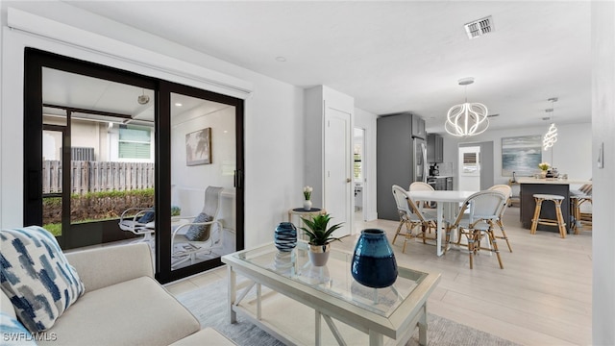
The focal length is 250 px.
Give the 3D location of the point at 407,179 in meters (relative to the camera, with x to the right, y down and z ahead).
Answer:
(2.20, 0.14, 5.56)

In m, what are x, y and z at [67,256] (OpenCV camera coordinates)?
(-1.32, 0.46, 1.40)

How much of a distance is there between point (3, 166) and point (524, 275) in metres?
4.42

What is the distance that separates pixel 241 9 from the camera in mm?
1989

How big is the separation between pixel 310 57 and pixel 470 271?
2905mm

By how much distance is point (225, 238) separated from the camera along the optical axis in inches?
121

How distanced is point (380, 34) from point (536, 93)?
12.0 feet

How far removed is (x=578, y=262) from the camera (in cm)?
295

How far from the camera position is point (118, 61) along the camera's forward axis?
212cm

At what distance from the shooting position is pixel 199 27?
224 centimetres

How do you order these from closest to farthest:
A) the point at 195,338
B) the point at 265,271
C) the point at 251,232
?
the point at 195,338 → the point at 265,271 → the point at 251,232

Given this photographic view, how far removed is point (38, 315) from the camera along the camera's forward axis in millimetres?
1031

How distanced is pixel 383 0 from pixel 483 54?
160cm

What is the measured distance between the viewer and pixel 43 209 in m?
1.92

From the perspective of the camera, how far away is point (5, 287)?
0.99 m

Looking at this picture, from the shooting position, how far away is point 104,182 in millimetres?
2281

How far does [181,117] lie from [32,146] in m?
1.13

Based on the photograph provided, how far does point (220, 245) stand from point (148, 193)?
1.00 metres

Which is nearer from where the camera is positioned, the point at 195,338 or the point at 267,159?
the point at 195,338

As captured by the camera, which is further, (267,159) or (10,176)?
(267,159)

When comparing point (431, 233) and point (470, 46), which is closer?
point (470, 46)

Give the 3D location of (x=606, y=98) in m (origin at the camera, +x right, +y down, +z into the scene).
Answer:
(1.17, -0.29, 0.99)

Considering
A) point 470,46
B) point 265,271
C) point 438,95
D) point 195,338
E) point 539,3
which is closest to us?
point 195,338
